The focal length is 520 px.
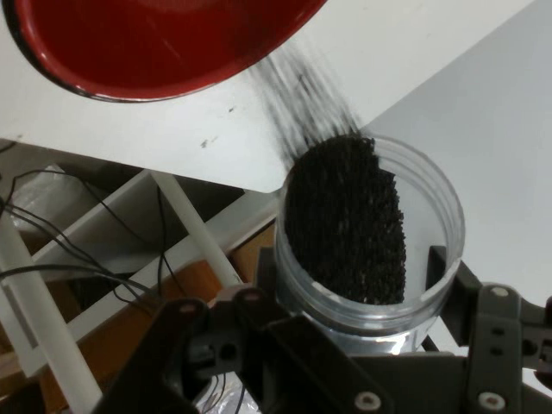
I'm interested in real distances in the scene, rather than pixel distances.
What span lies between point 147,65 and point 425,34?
388 millimetres

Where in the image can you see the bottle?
(371, 224)

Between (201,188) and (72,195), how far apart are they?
37.5cm

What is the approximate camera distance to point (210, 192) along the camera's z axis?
141.6cm

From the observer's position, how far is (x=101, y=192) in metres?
1.56

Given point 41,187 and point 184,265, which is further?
point 41,187

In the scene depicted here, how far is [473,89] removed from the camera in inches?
34.78

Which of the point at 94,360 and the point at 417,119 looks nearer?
the point at 417,119

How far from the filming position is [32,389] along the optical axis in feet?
5.13

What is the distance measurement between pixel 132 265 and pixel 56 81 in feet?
5.16

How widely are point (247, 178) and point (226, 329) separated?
1.585 feet

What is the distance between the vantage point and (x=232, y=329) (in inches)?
5.61

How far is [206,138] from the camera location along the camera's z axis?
1.514 feet

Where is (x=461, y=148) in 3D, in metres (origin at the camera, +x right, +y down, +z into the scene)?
(0.325, -0.101, 0.923)

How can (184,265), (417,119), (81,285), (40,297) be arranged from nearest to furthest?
(40,297), (417,119), (184,265), (81,285)

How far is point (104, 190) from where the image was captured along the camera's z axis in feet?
5.17

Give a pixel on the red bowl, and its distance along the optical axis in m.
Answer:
[155, 42], 0.246 m

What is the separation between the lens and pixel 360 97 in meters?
0.60

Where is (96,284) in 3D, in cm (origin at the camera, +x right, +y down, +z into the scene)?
(-58.7, 25.4, 170.7)
